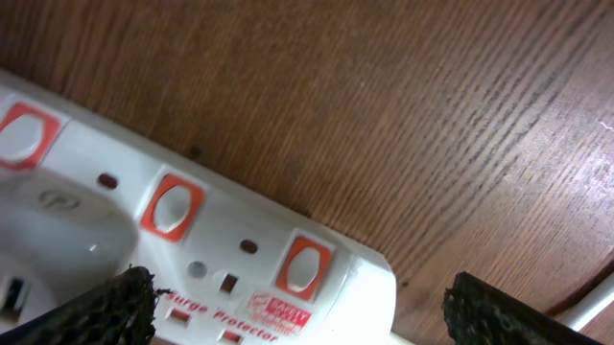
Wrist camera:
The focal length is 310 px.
width of the orange switch at [308, 259], in inches? 0.6
Depth estimate for the orange switch at [308, 259], please. (in inches) 4.8
